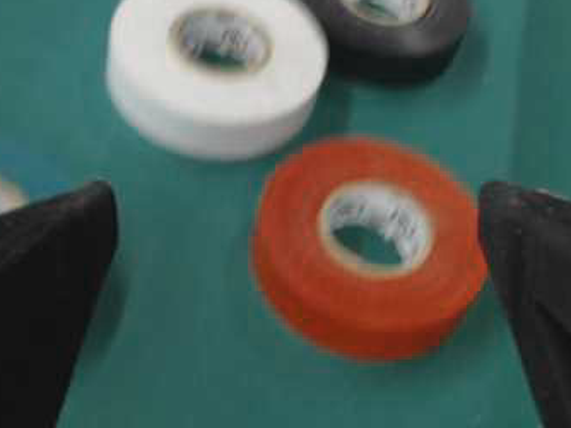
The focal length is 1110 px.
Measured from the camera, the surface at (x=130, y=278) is 34.2 centimeters away.
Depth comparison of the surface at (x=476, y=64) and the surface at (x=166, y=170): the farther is the surface at (x=476, y=64).
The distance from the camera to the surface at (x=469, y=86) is 42.7 centimeters.
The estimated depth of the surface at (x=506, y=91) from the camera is 42.9 centimeters.
